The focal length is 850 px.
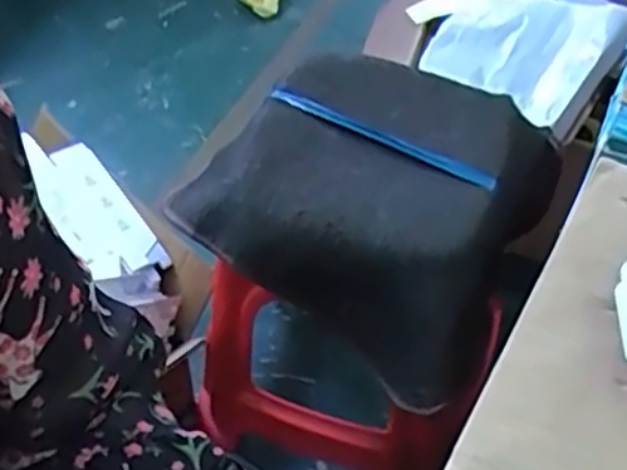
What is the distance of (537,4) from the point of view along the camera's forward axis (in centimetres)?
129.1

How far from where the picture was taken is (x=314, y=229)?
86.3cm

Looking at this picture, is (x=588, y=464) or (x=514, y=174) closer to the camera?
(x=588, y=464)

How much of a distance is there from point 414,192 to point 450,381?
0.194m

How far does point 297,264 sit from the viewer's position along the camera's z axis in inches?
34.01

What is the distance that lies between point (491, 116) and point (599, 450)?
2.078ft

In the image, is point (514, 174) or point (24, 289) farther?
point (514, 174)

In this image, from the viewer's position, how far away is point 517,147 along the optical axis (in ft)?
3.256

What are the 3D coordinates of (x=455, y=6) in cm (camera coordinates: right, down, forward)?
(22.9, -36.8, 138.4)

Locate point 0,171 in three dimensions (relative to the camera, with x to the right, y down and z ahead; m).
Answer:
(-0.109, -0.022, 0.293)

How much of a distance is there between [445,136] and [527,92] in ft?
1.160

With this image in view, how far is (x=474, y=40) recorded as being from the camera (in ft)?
4.318

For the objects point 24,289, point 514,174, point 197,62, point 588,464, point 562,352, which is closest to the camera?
point 24,289

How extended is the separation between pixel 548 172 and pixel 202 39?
1081 mm

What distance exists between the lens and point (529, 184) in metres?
0.960

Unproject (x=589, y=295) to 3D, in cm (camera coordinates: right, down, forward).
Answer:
(15.8, 3.5, 49.5)

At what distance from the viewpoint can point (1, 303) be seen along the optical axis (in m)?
0.294

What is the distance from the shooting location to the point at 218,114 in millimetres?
1633

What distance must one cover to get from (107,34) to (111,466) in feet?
5.541

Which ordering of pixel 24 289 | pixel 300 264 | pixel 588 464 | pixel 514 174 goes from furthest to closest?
1. pixel 514 174
2. pixel 300 264
3. pixel 588 464
4. pixel 24 289

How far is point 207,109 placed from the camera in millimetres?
1657

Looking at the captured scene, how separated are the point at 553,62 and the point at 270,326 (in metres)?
0.585

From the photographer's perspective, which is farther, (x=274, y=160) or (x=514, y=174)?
(x=514, y=174)
